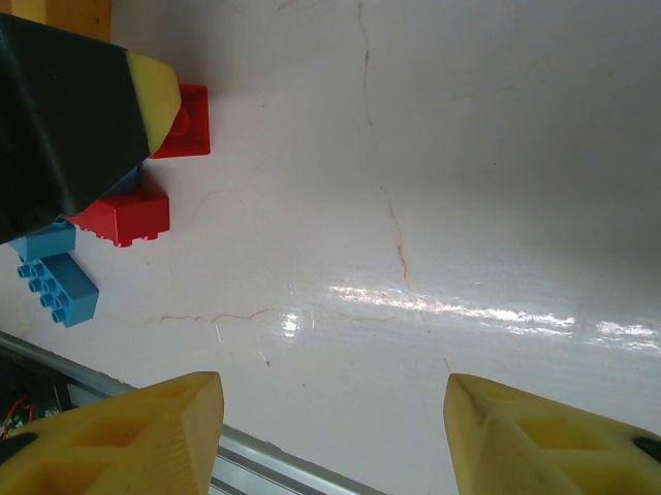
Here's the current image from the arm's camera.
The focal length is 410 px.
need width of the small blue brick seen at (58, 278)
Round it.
5 centimeters.

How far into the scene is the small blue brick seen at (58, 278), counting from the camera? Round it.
28 centimeters.

